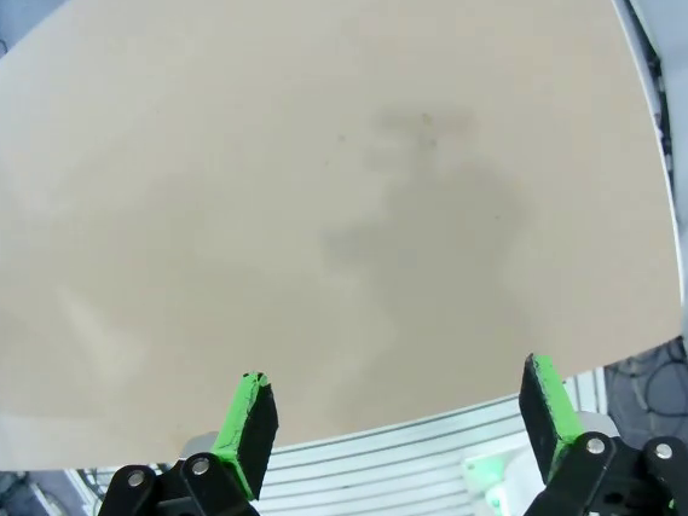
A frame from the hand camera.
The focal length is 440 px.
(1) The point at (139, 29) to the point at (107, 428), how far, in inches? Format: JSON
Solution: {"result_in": 19.7}
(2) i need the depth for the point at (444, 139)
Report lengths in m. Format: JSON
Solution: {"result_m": 0.390}
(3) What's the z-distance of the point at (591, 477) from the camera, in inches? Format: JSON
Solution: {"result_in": 3.2}
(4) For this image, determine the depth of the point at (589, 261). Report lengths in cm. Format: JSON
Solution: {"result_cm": 39.8}
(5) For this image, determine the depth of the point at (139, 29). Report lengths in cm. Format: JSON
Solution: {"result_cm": 40.0}
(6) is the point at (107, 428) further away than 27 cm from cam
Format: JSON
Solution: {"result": true}
